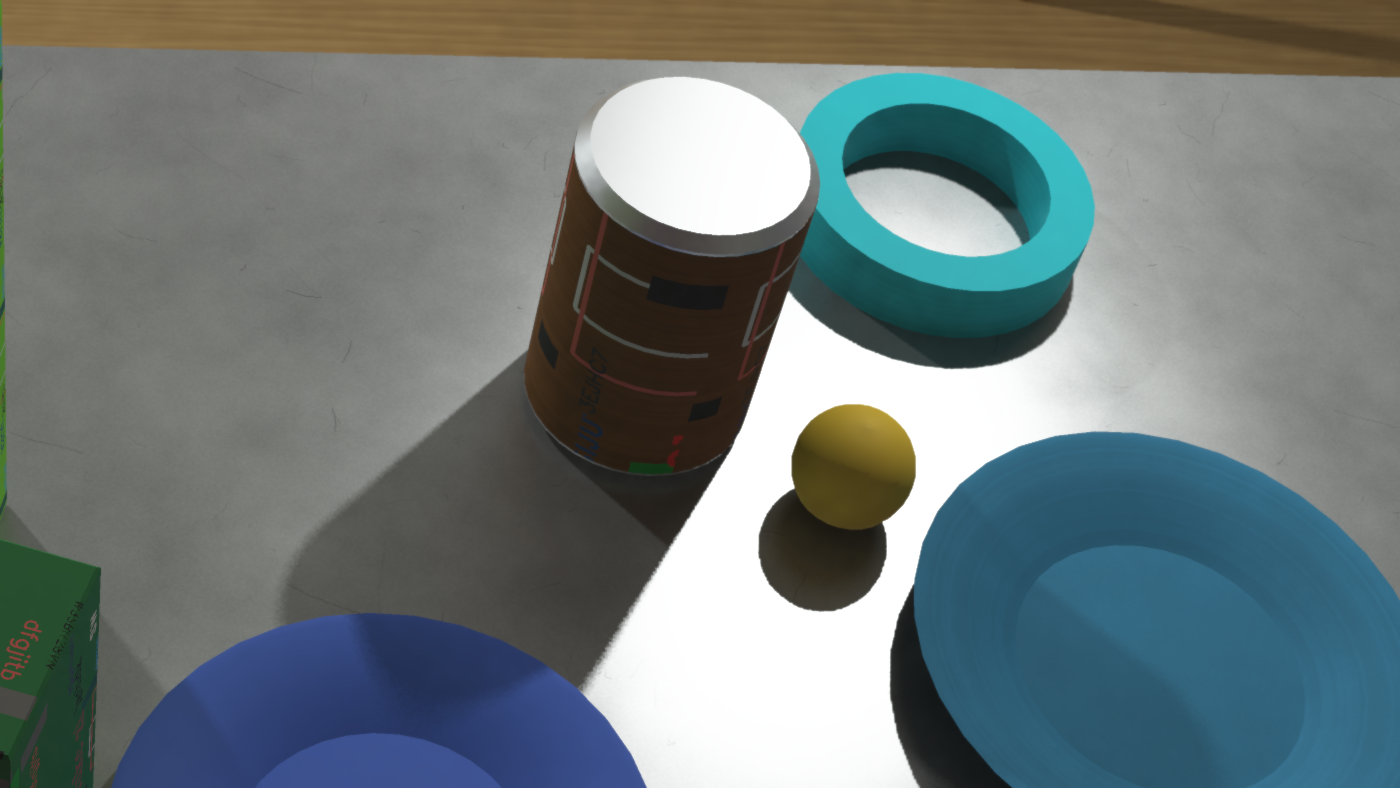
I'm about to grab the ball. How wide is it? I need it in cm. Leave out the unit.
3.9
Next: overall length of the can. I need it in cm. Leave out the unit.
12.6
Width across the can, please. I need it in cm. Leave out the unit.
7.2
